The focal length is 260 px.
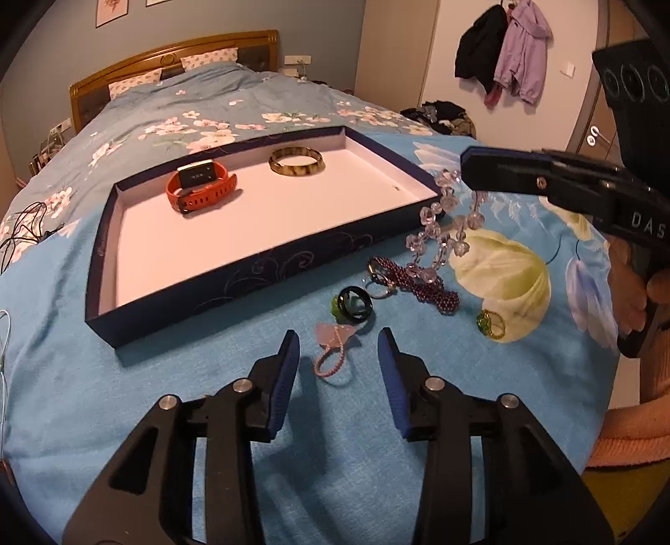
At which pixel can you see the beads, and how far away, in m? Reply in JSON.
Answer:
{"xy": [431, 229], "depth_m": 0.128}

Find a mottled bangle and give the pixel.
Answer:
(297, 161)

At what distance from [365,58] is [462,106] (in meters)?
1.19

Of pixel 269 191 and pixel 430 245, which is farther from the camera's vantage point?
pixel 269 191

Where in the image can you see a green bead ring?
(489, 322)

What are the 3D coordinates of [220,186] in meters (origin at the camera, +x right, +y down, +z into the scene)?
(-0.106, -0.075, 0.205)

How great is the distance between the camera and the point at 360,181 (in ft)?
0.85

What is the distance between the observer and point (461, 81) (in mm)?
1263

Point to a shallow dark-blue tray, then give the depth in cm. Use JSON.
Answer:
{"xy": [259, 264], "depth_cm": 14.1}

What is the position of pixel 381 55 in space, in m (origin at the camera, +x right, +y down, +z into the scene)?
(0.386, -1.925, 1.695)

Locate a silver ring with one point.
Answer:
[379, 287]

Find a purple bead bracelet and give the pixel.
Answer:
(422,287)

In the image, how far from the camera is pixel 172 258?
166 millimetres

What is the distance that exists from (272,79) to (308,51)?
2.955 feet

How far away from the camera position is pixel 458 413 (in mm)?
61

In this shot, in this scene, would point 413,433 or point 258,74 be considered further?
point 258,74

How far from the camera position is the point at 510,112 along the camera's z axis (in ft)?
3.56

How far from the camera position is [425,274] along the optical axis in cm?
16.8

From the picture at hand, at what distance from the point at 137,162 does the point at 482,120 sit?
70.98 inches

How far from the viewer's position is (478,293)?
0.17m

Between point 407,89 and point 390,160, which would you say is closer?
point 390,160

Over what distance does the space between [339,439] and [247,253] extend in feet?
0.44

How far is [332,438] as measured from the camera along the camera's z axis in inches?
4.08
